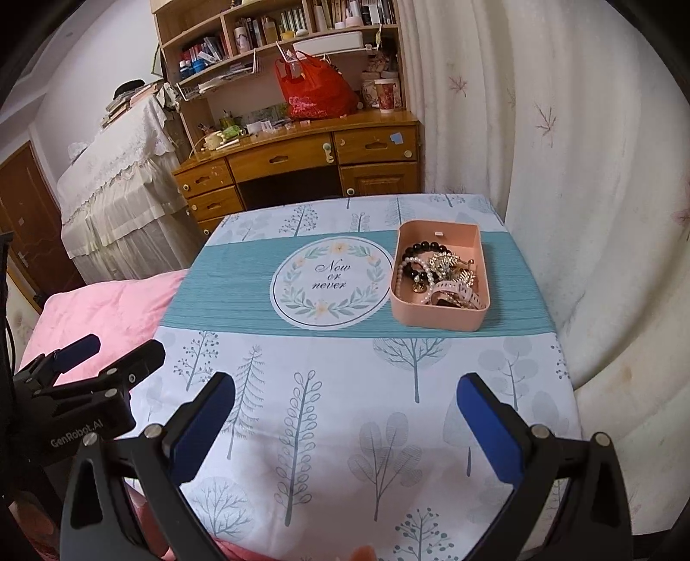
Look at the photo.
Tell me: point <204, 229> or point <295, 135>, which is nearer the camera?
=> point <295, 135>
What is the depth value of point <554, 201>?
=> 26.7 cm
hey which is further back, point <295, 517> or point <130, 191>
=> point <130, 191>
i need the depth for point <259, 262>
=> 48.9 cm
